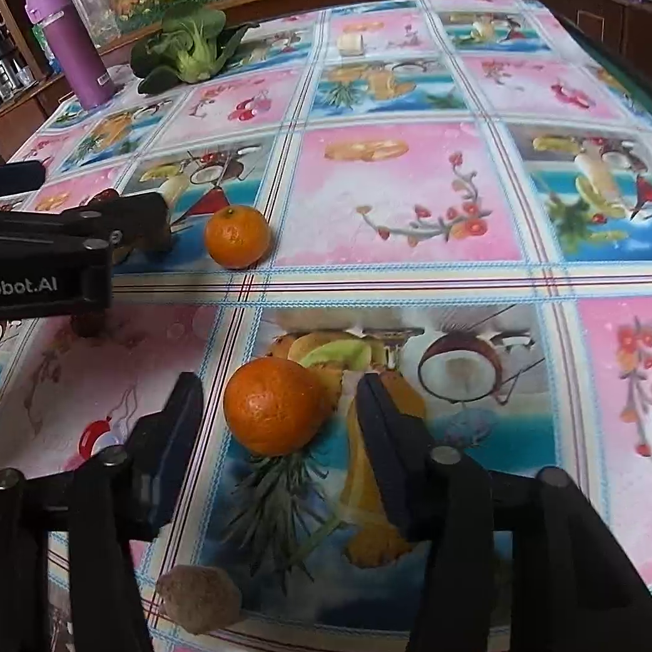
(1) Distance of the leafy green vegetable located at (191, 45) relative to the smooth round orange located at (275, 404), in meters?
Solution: 0.414
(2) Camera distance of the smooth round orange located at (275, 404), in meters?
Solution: 0.115
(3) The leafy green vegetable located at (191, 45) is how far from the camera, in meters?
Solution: 0.374
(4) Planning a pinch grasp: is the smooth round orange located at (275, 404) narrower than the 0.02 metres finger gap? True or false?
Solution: false
